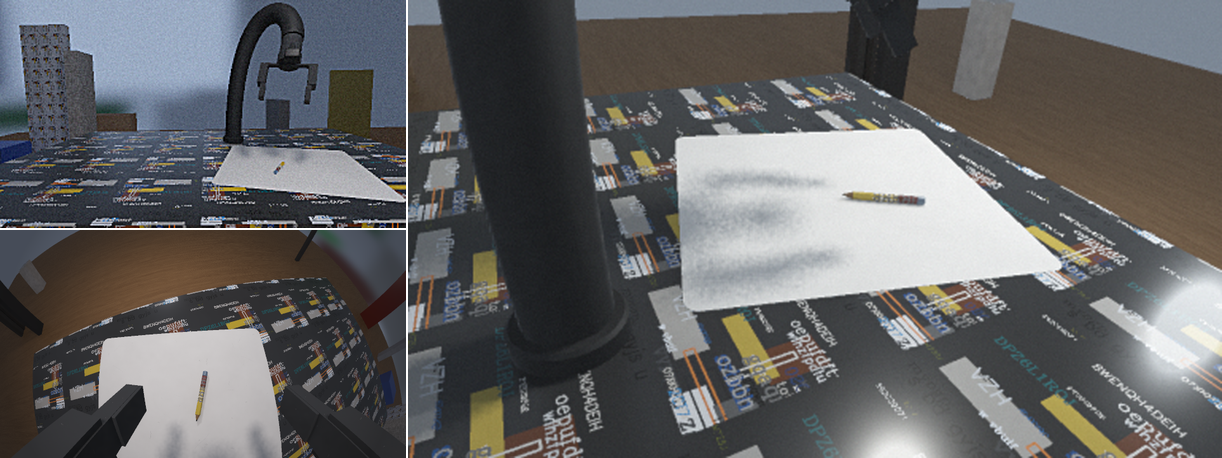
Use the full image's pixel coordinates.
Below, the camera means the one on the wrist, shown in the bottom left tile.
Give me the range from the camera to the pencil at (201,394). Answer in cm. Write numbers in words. Twenty-seven centimetres
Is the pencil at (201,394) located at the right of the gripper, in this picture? No
